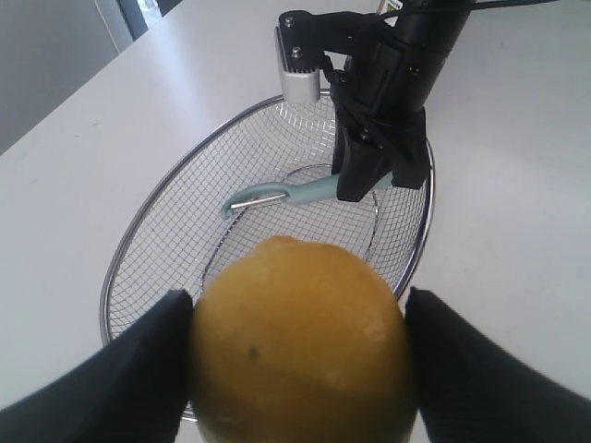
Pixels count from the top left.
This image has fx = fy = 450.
How far apart are point (x=482, y=377) and the basket floor at (x=184, y=231) in real space, point to point (inches)? A rough figure will do. Spell it out. Fourteen inches
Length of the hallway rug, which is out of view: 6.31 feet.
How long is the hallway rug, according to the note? 6.31 feet
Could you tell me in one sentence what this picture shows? A black robotic gripper reaches over a round wire mesh basket with a pale blue-green utensil in it, while a blurry orange-yellow rounded object fills the foreground.
Depth reading at point (x=520, y=30) (inches)? A rough figure will do. Spell it out. Twenty-two inches
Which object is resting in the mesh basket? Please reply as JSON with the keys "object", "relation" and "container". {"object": "pale blue-green utensil", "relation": "in", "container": "round wire mesh basket"}
What's the distance to the basket floor at (x=184, y=231) from the camera position (inches)? A rough figure will do. Spell it out. Sixteen inches
